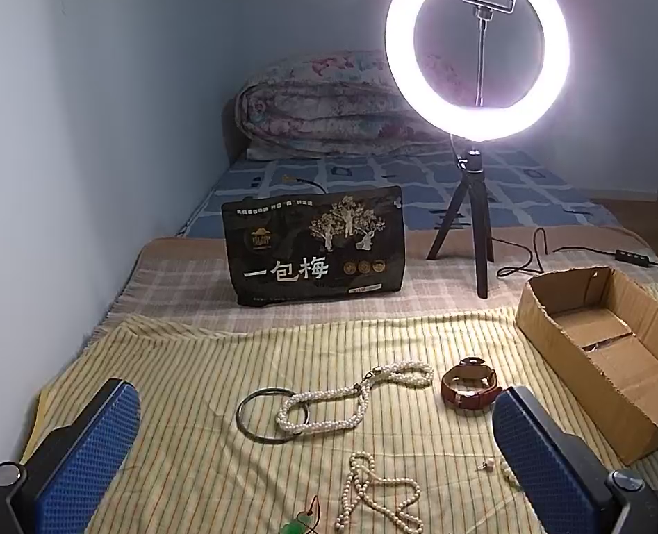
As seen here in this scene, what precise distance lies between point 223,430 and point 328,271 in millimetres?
263

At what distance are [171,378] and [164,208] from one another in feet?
1.498

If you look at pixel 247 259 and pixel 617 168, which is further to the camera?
pixel 617 168

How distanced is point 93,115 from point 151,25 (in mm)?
295

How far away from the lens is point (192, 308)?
57.3 centimetres

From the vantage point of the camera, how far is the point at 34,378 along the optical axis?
15.33 inches

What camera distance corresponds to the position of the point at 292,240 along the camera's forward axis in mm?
555

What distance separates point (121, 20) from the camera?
0.569 metres

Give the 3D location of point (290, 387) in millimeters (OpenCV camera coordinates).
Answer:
(-40, 127, 440)

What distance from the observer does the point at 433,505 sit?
30.9 cm

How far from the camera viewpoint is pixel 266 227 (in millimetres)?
545

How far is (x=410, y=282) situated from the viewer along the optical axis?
62.2cm

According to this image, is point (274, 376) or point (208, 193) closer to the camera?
point (274, 376)

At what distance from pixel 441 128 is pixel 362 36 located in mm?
1274

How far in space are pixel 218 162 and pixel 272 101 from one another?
0.245 metres

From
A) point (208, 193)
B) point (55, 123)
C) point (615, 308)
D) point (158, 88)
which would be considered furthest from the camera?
point (208, 193)

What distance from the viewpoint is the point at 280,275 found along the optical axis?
0.566 m

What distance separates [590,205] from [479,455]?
842mm

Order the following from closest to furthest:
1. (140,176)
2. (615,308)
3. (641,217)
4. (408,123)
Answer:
(615,308)
(140,176)
(408,123)
(641,217)

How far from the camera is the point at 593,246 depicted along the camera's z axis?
70.5cm

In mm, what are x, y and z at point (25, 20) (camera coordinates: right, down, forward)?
(-346, -285, 339)

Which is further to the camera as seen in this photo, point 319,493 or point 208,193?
point 208,193

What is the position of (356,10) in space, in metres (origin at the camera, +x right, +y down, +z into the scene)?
(0.120, -1.025, 1.498)
